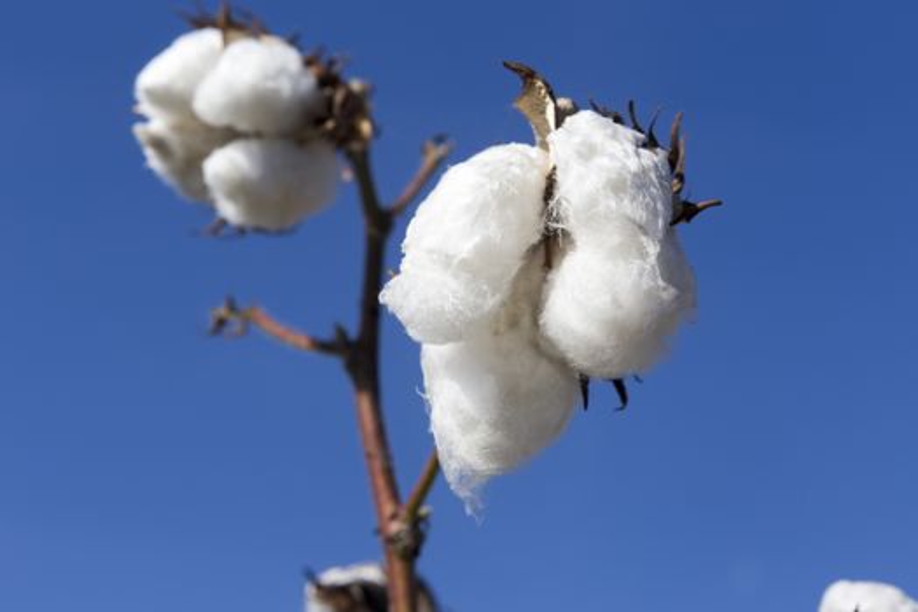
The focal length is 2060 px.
Q: Check whether the distance from the camera to the fluffy cotton fluff at pixel (x=614, y=252) exceeds 17 cm.
A: Yes
Q: How far into the scene is the point at (x=486, y=420), counting from the camera? Answer in centimetres. A rough figure will do. Just the number.
A: 37
Q: Please tell me the depth of the point at (x=431, y=320) as seen from the camera. Answer in centimetres. A rough figure will do. Just the number.
A: 35
